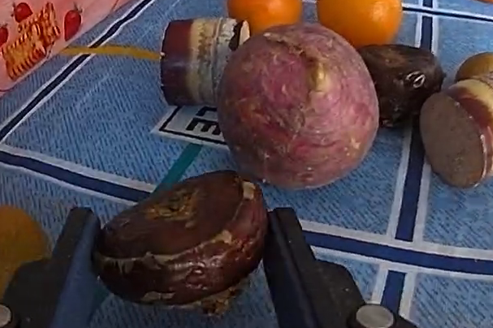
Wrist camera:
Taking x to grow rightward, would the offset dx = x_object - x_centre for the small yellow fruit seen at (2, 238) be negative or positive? negative
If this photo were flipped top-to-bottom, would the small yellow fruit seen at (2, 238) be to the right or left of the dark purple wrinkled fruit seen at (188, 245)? left
